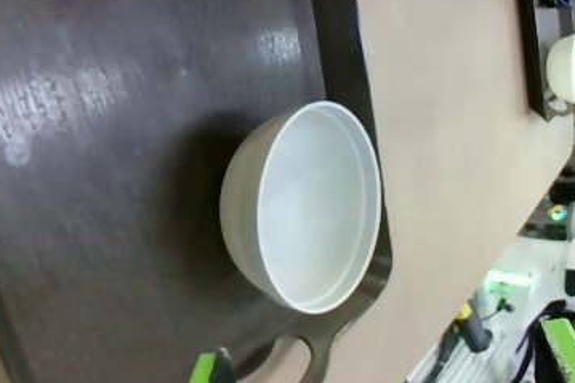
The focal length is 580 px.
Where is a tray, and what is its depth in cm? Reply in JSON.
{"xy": [96, 85], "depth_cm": 24.2}
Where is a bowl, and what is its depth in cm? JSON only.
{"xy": [300, 197], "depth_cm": 35.2}
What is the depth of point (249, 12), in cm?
33.2
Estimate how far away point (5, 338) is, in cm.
19.5
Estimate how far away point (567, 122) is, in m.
1.12
